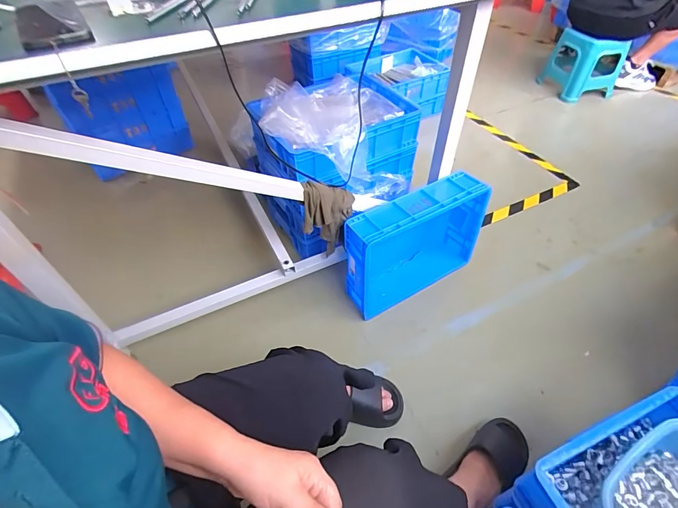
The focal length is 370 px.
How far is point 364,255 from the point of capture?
2.920 ft

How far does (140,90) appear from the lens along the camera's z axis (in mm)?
1396

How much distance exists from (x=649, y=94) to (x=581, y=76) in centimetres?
46.3

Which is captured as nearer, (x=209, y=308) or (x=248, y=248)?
(x=209, y=308)

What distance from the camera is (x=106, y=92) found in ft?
4.344

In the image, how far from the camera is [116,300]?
47.29 inches

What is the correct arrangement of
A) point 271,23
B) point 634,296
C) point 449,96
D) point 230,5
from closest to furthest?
1. point 271,23
2. point 230,5
3. point 449,96
4. point 634,296

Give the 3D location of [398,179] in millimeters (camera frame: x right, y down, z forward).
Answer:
(173, -216, 1084)

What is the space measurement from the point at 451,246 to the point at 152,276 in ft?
3.256

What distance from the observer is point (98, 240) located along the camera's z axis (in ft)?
3.932

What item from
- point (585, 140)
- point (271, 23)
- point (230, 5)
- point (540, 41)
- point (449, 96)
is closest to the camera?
point (271, 23)

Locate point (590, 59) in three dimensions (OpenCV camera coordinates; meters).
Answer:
(1.145, -0.887, 1.698)

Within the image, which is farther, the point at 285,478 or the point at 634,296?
the point at 634,296

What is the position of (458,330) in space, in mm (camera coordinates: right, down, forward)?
(325, 208, 1018)

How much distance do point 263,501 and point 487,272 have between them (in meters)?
0.988

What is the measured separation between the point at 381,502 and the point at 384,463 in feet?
0.139

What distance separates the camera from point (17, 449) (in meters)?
0.162

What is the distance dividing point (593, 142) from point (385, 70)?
1.138 metres

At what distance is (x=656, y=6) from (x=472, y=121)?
0.823m

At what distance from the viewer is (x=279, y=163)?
101.9 cm

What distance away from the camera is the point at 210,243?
1.292 meters

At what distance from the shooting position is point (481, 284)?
112.6 cm

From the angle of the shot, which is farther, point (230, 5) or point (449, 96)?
point (449, 96)
